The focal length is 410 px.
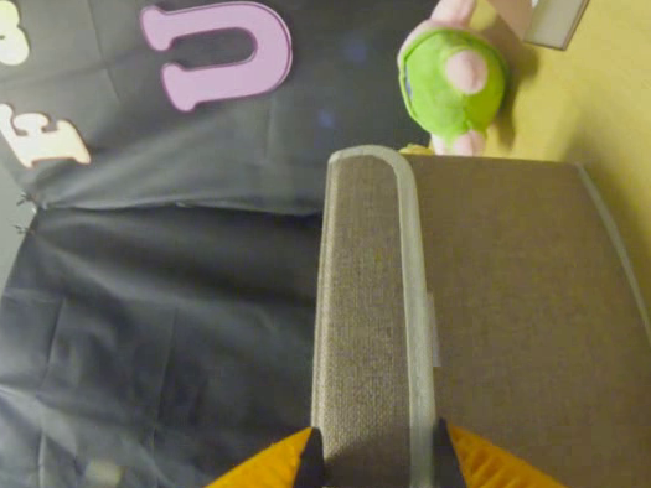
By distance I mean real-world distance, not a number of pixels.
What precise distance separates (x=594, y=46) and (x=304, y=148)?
0.79 meters

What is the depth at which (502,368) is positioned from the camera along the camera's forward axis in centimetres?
15.5

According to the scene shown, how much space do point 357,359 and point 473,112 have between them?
316 mm

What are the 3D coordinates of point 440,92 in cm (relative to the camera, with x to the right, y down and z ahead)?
(10.5, -17.0, 35.6)

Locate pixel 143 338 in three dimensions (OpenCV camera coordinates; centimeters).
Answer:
(-47.0, 26.2, 93.6)

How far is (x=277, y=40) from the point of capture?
0.71 m

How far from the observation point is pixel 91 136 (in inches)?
38.36

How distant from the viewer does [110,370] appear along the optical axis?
88.8cm

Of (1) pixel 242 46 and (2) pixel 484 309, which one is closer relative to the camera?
(2) pixel 484 309

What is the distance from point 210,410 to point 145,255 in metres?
0.55

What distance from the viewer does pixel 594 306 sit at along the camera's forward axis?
6.91 inches

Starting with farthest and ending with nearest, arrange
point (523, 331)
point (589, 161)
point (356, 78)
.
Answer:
point (356, 78) > point (589, 161) > point (523, 331)

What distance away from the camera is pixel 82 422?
31.58 inches

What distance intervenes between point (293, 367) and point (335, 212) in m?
0.73

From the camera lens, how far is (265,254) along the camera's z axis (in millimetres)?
1058

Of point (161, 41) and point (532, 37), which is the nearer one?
point (532, 37)

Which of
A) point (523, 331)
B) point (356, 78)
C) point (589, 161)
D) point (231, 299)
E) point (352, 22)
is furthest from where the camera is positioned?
point (231, 299)

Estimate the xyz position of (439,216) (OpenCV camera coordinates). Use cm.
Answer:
(6.0, -1.7, 20.8)

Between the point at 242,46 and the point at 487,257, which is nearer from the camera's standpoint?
the point at 487,257

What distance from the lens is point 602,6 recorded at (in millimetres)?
186

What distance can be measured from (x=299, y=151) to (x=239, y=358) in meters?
0.57

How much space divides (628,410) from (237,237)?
1.04 meters

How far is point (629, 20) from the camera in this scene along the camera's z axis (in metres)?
0.16
